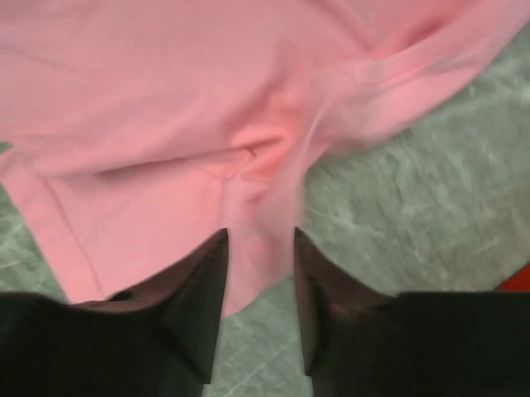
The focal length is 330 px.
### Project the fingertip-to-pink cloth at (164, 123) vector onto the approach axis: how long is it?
~98 mm.

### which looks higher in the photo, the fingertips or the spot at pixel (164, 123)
The spot at pixel (164, 123).

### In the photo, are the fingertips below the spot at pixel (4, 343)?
No.

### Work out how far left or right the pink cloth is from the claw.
Left 68 mm.

